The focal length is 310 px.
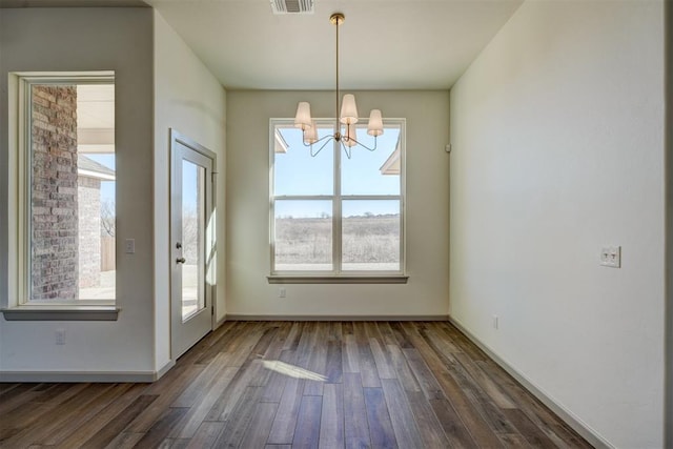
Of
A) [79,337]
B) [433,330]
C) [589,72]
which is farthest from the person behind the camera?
[433,330]

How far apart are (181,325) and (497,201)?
3.21m

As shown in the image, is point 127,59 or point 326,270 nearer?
point 127,59

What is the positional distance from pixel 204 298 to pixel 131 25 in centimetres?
264

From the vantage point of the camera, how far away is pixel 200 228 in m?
3.45

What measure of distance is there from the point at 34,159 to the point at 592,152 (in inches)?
161

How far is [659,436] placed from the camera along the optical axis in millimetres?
1452

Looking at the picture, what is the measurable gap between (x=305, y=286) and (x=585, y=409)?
9.66 ft

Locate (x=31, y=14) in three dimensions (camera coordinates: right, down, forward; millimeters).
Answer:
(-2453, -1689, 2494)

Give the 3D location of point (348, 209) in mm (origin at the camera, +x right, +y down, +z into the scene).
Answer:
(162, -197, 4160)

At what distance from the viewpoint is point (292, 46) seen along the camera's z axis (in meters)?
3.07

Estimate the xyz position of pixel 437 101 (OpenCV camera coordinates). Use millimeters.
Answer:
(1341, -1626, 4105)

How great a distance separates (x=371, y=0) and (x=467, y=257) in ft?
8.90

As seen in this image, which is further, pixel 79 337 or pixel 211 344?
pixel 211 344

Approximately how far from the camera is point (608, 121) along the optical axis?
1.71 meters

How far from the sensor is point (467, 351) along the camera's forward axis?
3139 mm

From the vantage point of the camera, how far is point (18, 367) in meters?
2.50

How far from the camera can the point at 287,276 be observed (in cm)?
408

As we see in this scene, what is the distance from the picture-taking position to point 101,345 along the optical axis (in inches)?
98.7

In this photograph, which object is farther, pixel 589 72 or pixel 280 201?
pixel 280 201

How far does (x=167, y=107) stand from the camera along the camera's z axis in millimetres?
2719

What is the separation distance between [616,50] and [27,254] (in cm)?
431

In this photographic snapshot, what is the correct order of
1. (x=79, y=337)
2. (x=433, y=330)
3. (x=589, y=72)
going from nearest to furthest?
(x=589, y=72)
(x=79, y=337)
(x=433, y=330)
